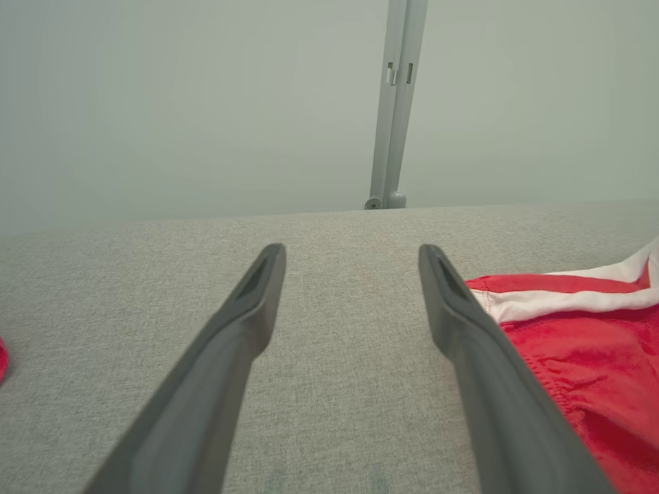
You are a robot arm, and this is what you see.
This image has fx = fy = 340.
Query: From this vantage point, how far off is pixel 304,169?
Result: 25.9 inches
Query: Does the gap between the lens and pixel 502,94 exceed 40 inches?
Result: no
Query: With pixel 315,278 as zero, what's the depth of pixel 616,239?
Result: 3.0 inches
Query: Check whether pixel 212,279 lies at a greater depth than pixel 115,195.
Result: no
Query: How far is pixel 270,165 from me, looking through this camera?
Result: 25.3 inches
